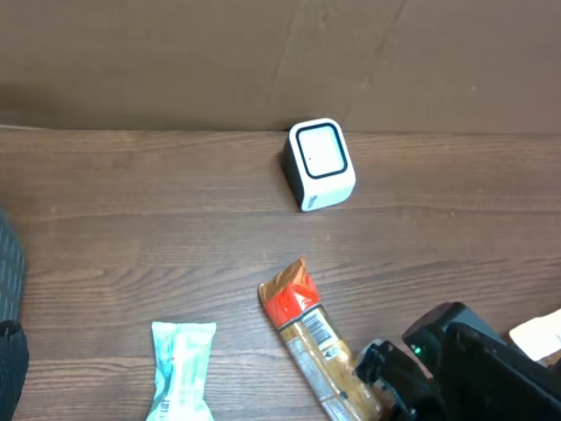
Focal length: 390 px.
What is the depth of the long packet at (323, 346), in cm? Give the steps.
Real size ≈ 6.8 cm
Edge pixels: (295, 362), (340, 338)
Apparent size = √((340 - 295)² + (362 - 338)²) = 51 px
Distance = focal length · real size / apparent size = 390 · 6.8 / 51 = 52.0 cm
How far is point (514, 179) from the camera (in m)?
0.719
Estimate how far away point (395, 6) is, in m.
0.513
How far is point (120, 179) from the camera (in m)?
0.643
